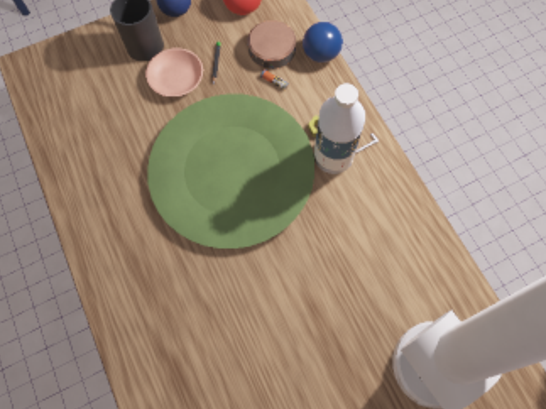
What's the depth of the can located at [271, 44] in this frame (cm)?
about 95.5 centimeters
If I'm looking through this camera, how far away is pixel [220, 63] (cm)?
about 98.5 centimeters
In this image, is the plate located at [230, 171] over 40 centimeters away from the camera? Yes or no?
yes
